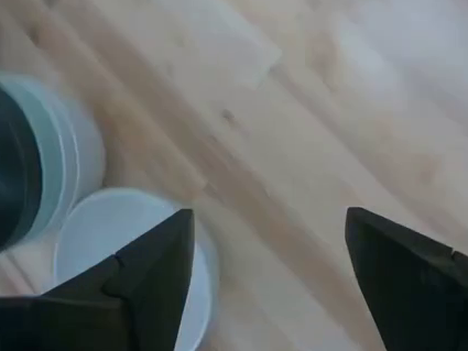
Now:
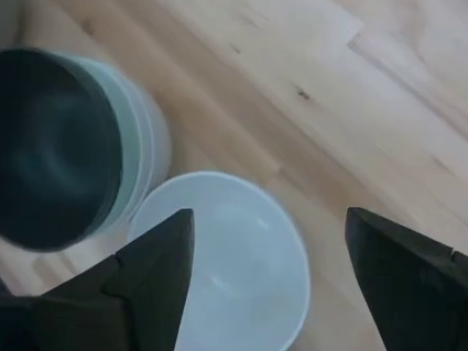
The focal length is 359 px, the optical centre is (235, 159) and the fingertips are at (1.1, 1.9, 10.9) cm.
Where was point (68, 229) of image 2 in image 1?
out of view
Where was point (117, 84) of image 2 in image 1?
[40, 102]
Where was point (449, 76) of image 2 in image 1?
[356, 109]
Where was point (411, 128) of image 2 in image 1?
[322, 154]
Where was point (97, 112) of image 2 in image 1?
[12, 133]
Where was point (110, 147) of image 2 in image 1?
[26, 165]
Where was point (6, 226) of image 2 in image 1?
out of view
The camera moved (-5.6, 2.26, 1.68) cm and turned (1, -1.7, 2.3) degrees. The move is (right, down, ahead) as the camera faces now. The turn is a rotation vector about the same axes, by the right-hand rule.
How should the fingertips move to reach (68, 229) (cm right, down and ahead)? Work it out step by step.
In image 1: out of view, so can't triangulate
Estimated depth ≈ 28.2 cm
Right of the camera = (x − centre x) × depth ÷ focal length = (68 − 235) × 28.2 ÷ 359 = -13.1 cm
Down from the camera = (y − centre y) × depth ÷ focal length = (229 − 159) × 28.2 ÷ 359 = 5.5 cm
From the fingertips = (right, down, depth) − fingertips = (-13.1, 5.5, 28.2) − (1.1, 1.9, 10.9) = (-14.2, 3.6, 17.3) cm
Would closing now pinch that exact spot? no
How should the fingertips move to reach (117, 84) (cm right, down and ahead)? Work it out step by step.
In image 1: (40, 102)
Lens distortion: small
With the camera's turn undone = (40, 102) rotated by (-1, 1.7, -2.3) degrees = (52, 117)
Parallax in x = 52 − 117 = -65 px
Pixels from centre = 52 − 235 = -183 px
Depth = (focal length × move right − pixels from centre × move ahead) ÷ parallax = (359 × (-5.6) − (-183) × 1.68) ÷ (-65) = (-2010.4 − (-307.44)) ÷ (-65) = -1702.96 ÷ (-65) = 26.2 cm
Right of the camera = (x − centre x) × depth ÷ focal length = (117 − 235) × 26.2 ÷ 359 = -8.6 cm
Down from the camera = (y − centre y) × depth ÷ focal length = (84 − 159) × 26.2 ÷ 359 = -5.5 cm
From the fingertips = (right, down, depth) − fingertips = (-8.6, -5.5, 26.2) − (1.1, 1.9, 10.9) = (-9.7, -7.4, 15.3) cm
Would closing now pinch that exact spot? no
